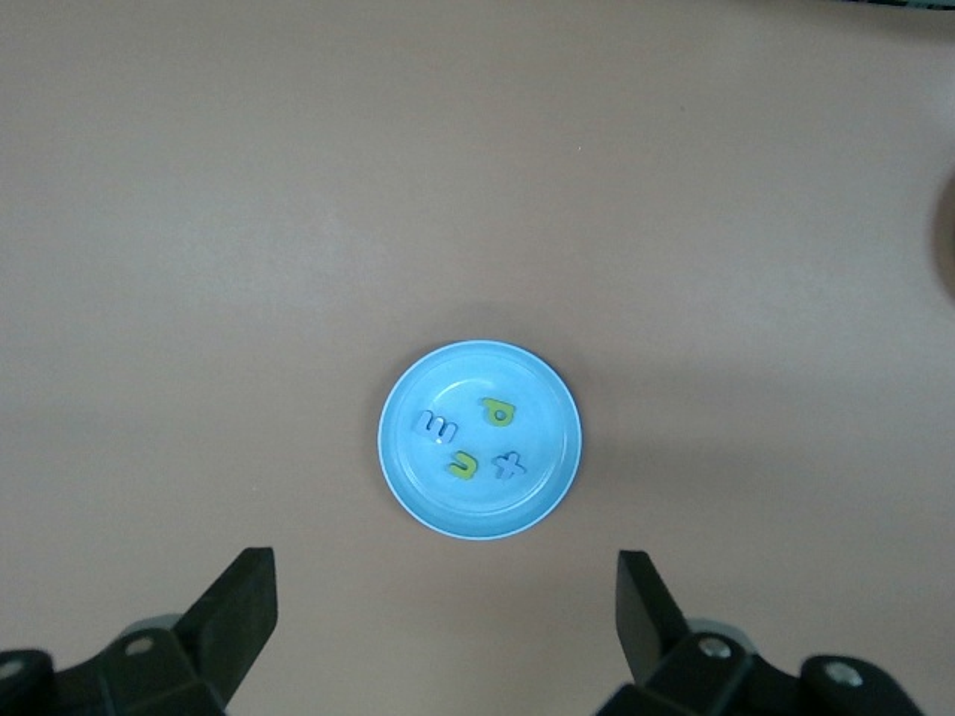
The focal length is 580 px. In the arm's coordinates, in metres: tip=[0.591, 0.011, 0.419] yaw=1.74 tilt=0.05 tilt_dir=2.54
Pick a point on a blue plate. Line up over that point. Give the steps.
Blue plate: at (479, 431)
Where the gripper would land: (458, 404)
Gap right in the picture ≈ 0.022 m
Gap up in the picture ≈ -0.028 m
Picture right, in the arm's axes = (cos(yaw), sin(yaw)) = (cos(1.74), sin(1.74)) = (-0.168, 0.986)
Picture up, in the arm's axes = (-sin(yaw), cos(yaw)) = (-0.986, -0.168)
Move = gap right × picture right + gap up × picture up = 0.022 × (-0.168, 0.986) + (-0.028) × (-0.986, -0.168) = (0.024, 0.026) m
Goal = tip + move = (0.591, 0.011) + (0.024, 0.026) = (0.615, 0.037) m
Distance to move = √(0.024² + 0.026²) = 0.035 m
Lined up to begin with (within 0.02 m)? 0.035 ≥ 0.02, so no
